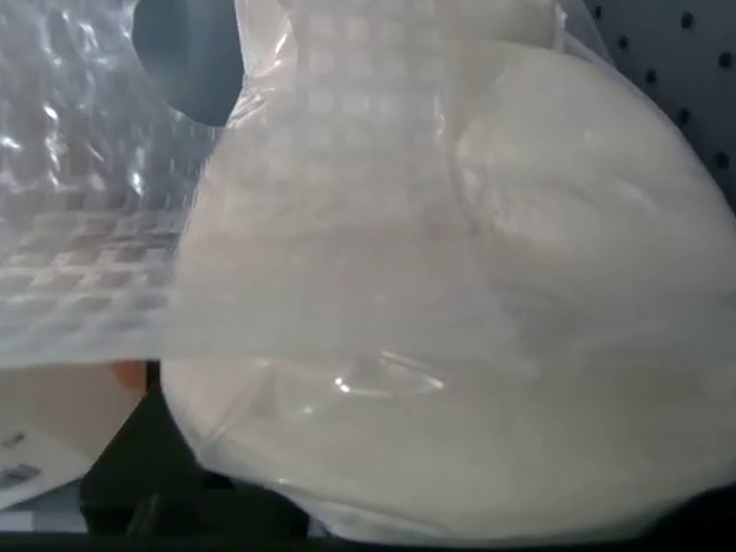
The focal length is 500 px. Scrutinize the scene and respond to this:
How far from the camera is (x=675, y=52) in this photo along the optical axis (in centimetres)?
19.5

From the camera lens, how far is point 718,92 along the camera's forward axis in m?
0.181

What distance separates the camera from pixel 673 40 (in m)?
0.196

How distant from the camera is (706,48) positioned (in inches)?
7.25

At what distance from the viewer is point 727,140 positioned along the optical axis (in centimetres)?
17.8

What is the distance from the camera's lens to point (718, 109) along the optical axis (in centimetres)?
18.1

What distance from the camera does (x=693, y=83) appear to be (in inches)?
7.45
